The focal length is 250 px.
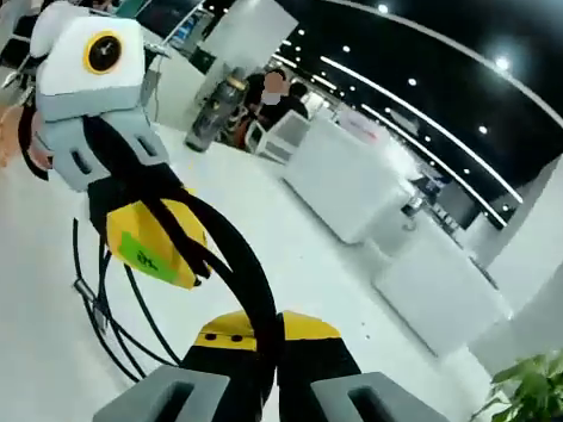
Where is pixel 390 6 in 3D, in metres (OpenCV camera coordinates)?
(1.463, -2.633, 2.254)

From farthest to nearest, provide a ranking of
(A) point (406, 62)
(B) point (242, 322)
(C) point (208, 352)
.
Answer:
1. (A) point (406, 62)
2. (B) point (242, 322)
3. (C) point (208, 352)

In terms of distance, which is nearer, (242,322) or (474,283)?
(242,322)

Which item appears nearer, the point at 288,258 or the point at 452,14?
the point at 288,258

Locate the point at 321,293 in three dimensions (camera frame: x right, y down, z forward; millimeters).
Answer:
(79, 166, 482)

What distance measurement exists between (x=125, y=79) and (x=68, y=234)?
21.4cm

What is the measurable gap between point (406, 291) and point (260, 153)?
2.067 metres

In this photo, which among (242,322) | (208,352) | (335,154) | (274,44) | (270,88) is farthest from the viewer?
(274,44)

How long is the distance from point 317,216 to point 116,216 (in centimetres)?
77.8

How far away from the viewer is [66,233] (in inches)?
8.57

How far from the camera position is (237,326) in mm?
91

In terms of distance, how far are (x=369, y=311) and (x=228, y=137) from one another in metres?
2.883

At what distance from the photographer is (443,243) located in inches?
20.60

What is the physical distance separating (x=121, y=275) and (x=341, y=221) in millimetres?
649

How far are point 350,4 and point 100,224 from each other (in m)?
4.125

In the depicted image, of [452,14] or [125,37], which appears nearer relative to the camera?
[125,37]

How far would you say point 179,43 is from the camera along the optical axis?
177.42 inches

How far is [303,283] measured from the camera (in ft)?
1.565

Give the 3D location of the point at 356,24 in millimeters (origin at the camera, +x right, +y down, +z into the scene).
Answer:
(1300, -3145, 3295)

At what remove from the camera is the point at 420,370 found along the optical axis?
441mm

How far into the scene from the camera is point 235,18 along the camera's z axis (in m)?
3.703

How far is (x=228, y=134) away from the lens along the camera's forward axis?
3.040 m

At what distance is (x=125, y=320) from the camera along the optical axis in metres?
0.206
